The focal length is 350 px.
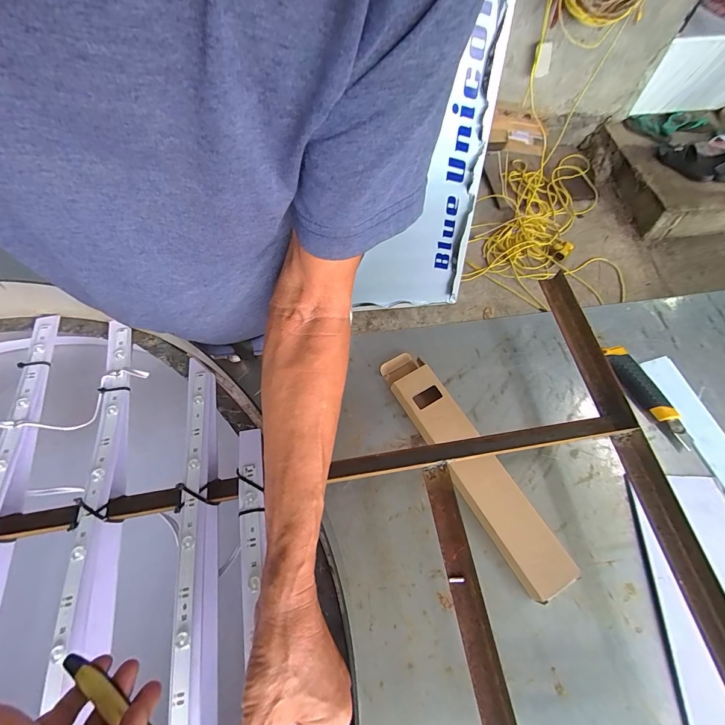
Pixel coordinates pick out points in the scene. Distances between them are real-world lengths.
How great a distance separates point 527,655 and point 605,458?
26.7 centimetres

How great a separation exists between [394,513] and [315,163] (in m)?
0.409

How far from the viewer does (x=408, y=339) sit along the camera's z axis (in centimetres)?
58.3

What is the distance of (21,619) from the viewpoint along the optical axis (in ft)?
1.305

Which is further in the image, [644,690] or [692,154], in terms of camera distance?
[692,154]

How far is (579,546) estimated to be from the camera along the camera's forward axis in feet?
1.491

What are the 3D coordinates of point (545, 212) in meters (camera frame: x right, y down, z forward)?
(0.865, -0.706, 1.671)

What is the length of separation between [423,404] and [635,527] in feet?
1.006

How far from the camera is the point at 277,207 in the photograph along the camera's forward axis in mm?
231

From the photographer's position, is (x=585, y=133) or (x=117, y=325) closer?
(x=117, y=325)

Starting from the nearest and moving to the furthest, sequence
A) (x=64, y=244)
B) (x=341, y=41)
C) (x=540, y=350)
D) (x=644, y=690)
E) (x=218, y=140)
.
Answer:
1. (x=341, y=41)
2. (x=218, y=140)
3. (x=64, y=244)
4. (x=644, y=690)
5. (x=540, y=350)

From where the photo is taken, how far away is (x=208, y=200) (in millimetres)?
211

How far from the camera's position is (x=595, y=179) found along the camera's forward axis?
171.1 centimetres

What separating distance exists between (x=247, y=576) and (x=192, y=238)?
30.4 centimetres

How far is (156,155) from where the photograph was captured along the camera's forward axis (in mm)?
189

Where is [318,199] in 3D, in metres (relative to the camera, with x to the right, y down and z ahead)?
(-0.028, -0.103, 0.225)

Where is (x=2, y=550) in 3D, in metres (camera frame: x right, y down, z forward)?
(-0.371, 0.193, 0.365)

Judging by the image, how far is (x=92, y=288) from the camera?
0.292 meters

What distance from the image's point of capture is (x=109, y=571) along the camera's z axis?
354 millimetres

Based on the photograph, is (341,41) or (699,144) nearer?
(341,41)

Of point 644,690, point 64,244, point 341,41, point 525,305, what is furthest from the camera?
point 525,305

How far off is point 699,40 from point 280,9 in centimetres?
244.5

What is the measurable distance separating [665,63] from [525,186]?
2.754 ft
